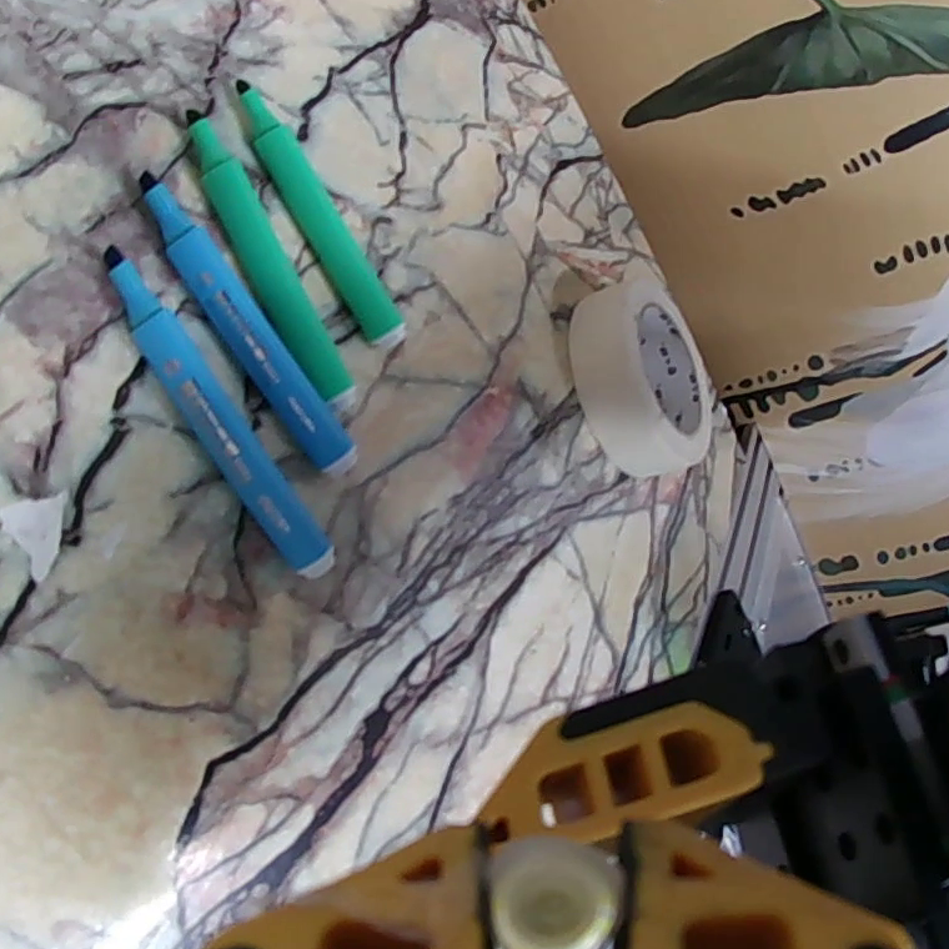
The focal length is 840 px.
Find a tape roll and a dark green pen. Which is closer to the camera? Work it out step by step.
Tape roll: at (634, 360), depth ≈ 45.2 cm
Dark green pen: at (307, 200), depth ≈ 29.5 cm
Comparison: 29.5 < 45.2
Closer: dark green pen
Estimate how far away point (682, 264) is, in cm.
68.7
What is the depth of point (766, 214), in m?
0.642
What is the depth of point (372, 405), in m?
0.318
